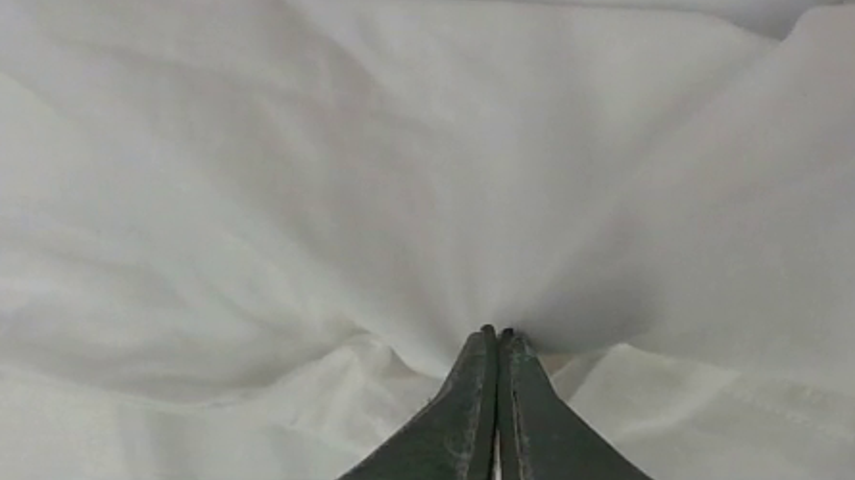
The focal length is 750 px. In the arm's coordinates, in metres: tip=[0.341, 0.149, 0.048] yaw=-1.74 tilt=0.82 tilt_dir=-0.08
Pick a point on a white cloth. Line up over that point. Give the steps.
White cloth: at (216, 212)
Where the gripper would land: (515, 325)
Error right in the picture ≈ -0.072 m
Error up in the picture ≈ 0.029 m
Picture right, in the arm's axes = (cos(yaw), sin(yaw)) = (cos(-1.74), sin(-1.74)) = (-0.168, -0.986)
Picture up, in the arm's axes = (-sin(yaw), cos(yaw)) = (0.986, -0.168)
Move = error right × picture right + error up × picture up = -0.072 × (-0.168, -0.986) + 0.029 × (0.986, -0.168) = (0.041, 0.066) m
New position = tip + move = (0.341, 0.149) + (0.041, 0.066) = (0.382, 0.215) m
Length of the move = √(0.041² + 0.066²) = 0.078 m
Lined up before the move (within 0.02 m)? 0.078 ≥ 0.02, so no
